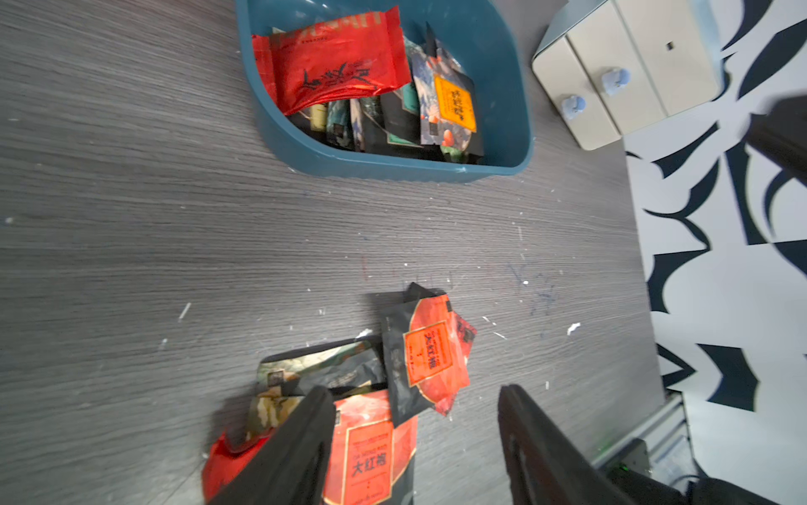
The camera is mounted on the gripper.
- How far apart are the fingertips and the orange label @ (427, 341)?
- 14.0 cm
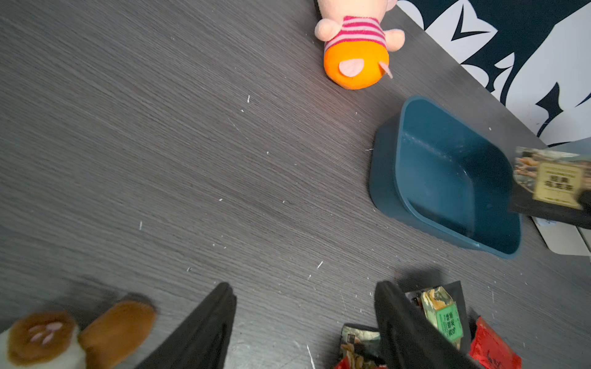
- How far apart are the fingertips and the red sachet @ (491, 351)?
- 38.7 cm
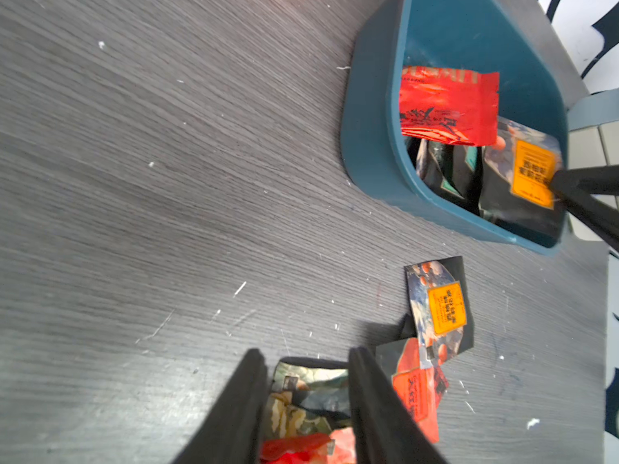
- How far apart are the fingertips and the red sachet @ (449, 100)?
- 19.5 cm
